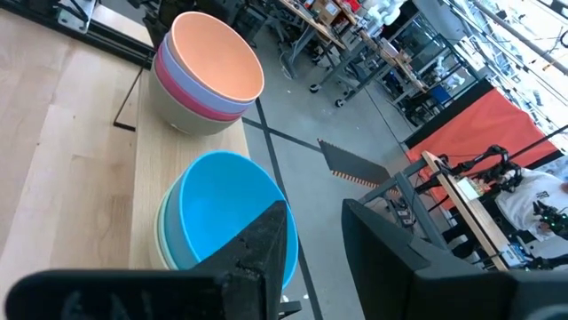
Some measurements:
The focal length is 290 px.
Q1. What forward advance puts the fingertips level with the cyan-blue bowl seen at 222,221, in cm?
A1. 19.6

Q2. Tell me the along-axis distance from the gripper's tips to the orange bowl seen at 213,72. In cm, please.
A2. 36.0

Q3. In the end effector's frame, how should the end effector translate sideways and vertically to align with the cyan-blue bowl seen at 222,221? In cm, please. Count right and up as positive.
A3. [-8.4, -12.8]

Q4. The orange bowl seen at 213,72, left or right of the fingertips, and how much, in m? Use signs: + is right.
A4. -0.119

